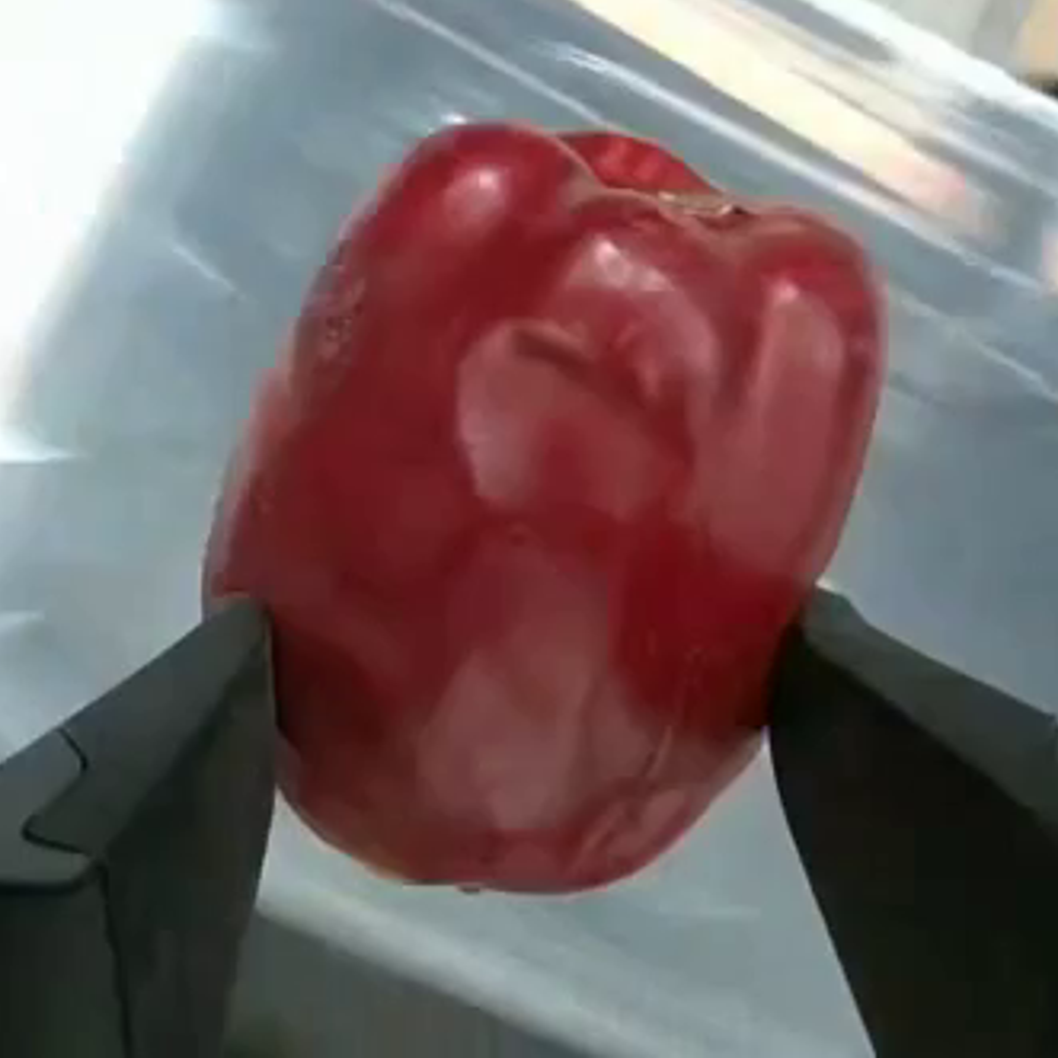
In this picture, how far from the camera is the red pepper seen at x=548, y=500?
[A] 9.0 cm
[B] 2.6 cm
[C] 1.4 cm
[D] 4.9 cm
A
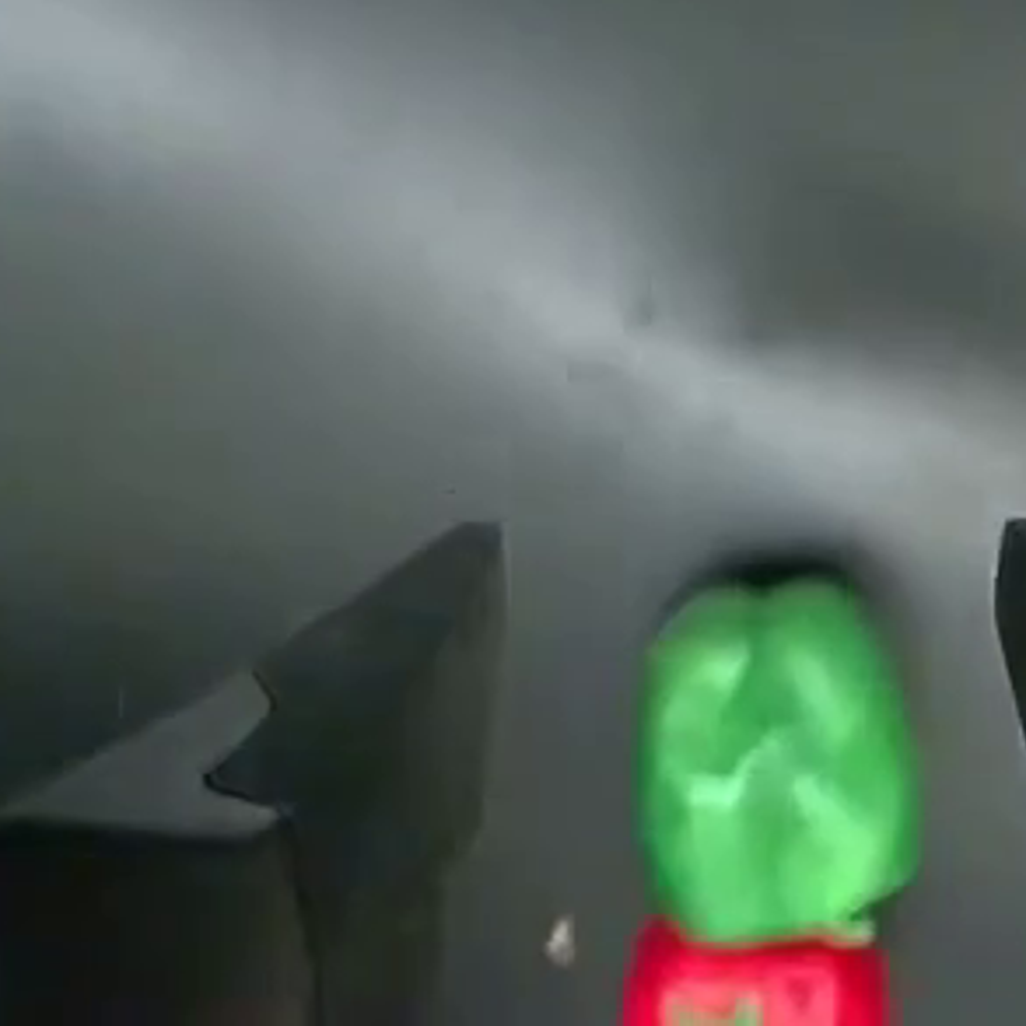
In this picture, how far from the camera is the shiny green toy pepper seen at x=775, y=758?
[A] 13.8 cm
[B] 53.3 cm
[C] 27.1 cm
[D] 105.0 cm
C
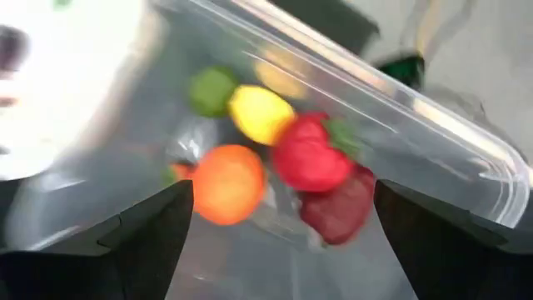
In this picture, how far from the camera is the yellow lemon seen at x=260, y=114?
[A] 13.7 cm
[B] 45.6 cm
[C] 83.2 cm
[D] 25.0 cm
D
